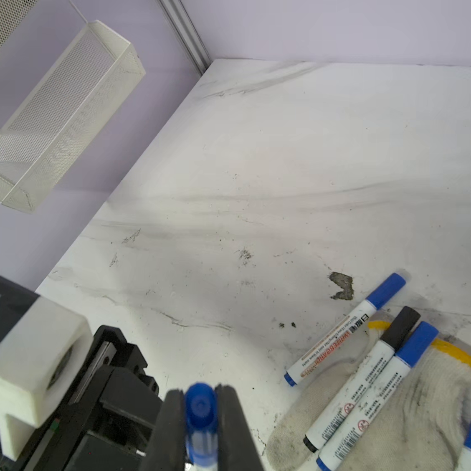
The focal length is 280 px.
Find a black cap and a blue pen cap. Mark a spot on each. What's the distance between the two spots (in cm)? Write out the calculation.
Black cap: pixel (396, 335), depth ≈ 22.9 cm
Blue pen cap: pixel (424, 335), depth ≈ 22.0 cm
Offset in the image plane ≈ 1.6 cm
Depth offset = 22.9 − 22.0 = 0.9 cm
Straight-line distance = √(offset in the image plane² + depth offset²) = √(1.6² + 0.9²) = 1.8 cm
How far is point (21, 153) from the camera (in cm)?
53.5
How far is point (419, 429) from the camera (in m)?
0.206
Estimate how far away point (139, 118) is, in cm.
66.7
